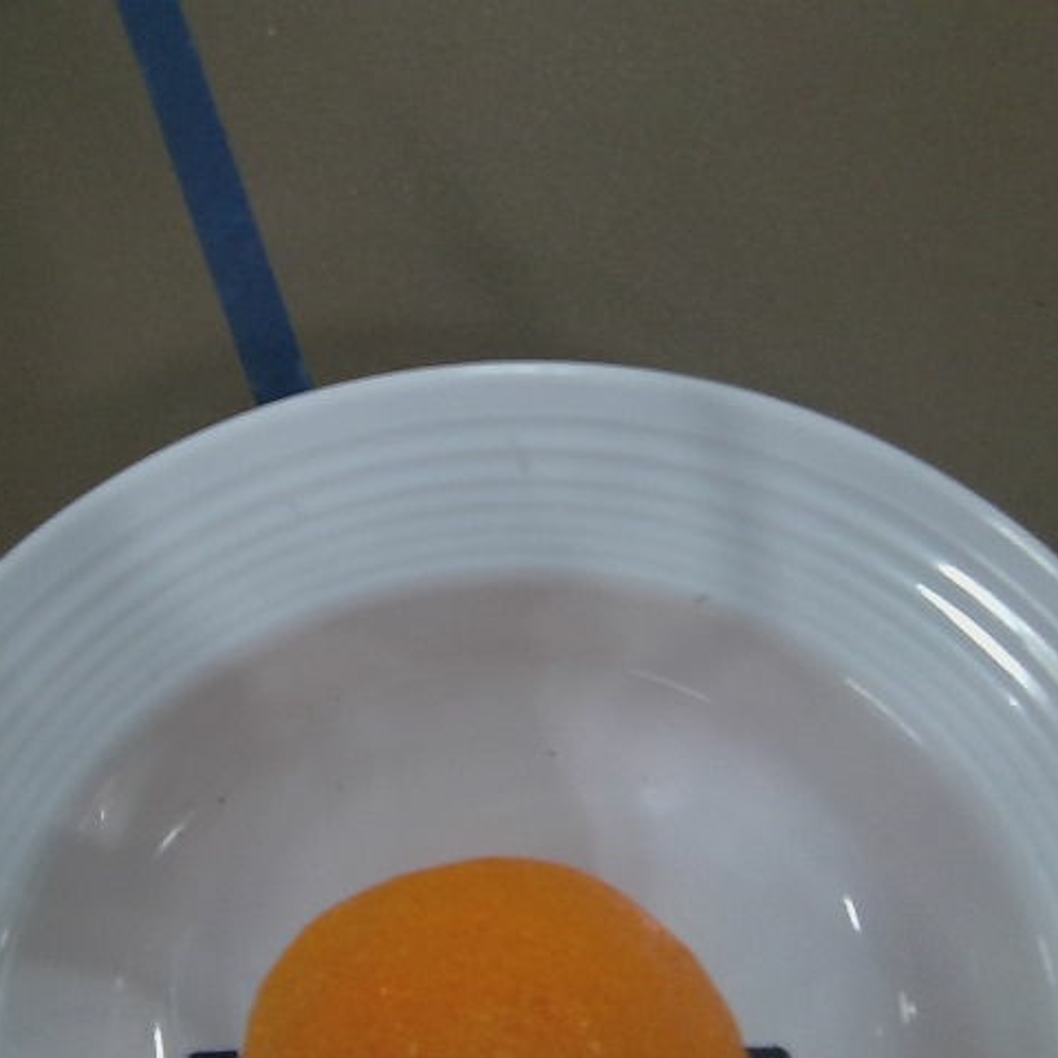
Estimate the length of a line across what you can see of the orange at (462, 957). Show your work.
Physical size: about 5.6 cm
Edge pixels: (283, 957), (693, 957)
Size in pixels = 693 - 283 = 410 px
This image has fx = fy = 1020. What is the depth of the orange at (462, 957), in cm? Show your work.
Distance = focal length * physical size / size in pixels = 1020 * 5.6 / 410 = 13.9 cm
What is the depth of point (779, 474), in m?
0.138
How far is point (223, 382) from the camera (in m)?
0.171
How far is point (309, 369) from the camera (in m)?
0.170
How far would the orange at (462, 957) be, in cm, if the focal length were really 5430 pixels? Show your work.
Distance = focal length * physical size / size in pixels = 5430 * 5.6 / 410 = 74.2 cm
